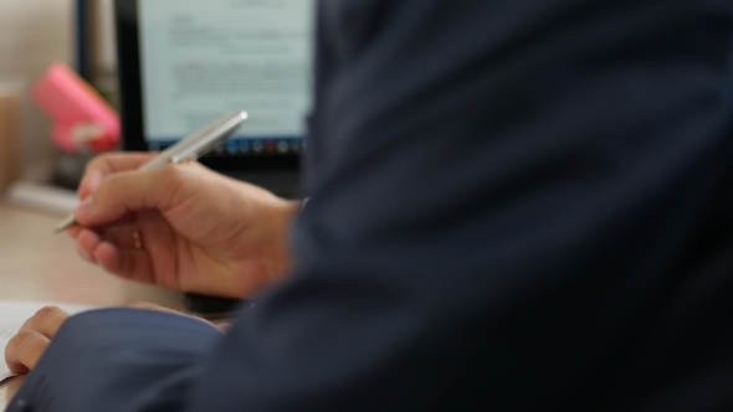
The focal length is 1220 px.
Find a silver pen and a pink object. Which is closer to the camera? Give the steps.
Silver pen: pixel (186, 149), depth ≈ 71.3 cm
Pink object: pixel (76, 112), depth ≈ 97.3 cm
Comparison: 71.3 < 97.3
Closer to the camera: silver pen
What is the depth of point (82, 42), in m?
1.056
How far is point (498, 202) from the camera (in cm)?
40.7
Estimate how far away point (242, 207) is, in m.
0.705
